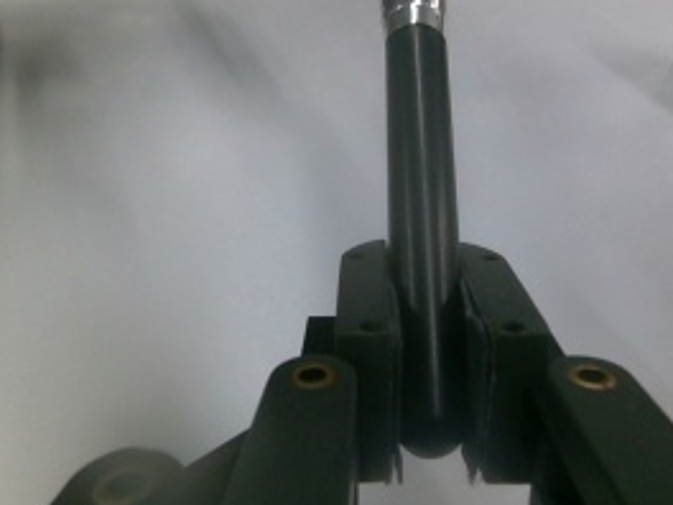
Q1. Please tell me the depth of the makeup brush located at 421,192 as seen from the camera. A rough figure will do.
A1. 8 cm

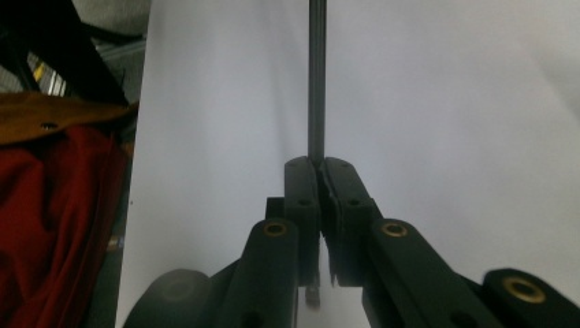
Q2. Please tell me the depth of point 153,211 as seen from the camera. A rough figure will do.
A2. 19 cm

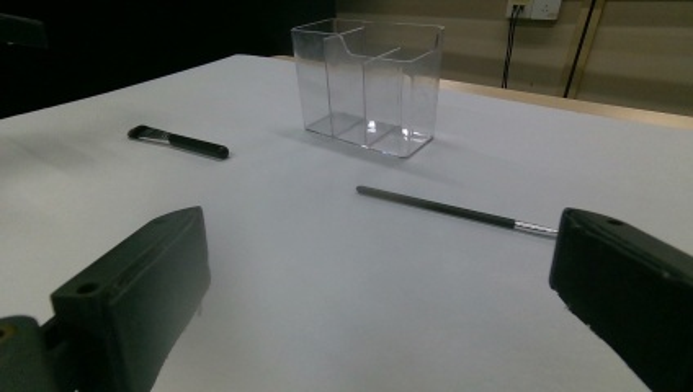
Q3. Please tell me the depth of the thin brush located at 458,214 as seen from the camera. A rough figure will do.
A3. 24 cm

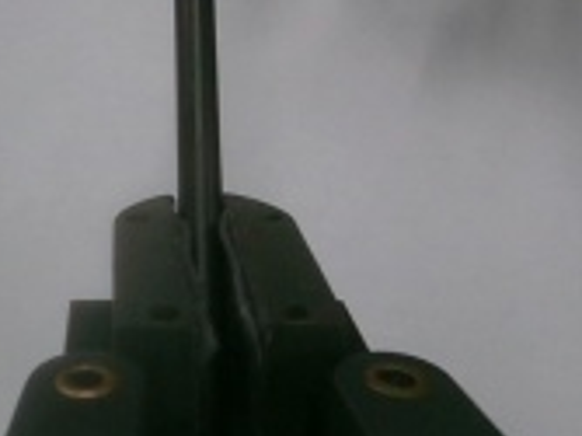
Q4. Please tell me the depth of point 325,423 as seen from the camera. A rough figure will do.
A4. 8 cm

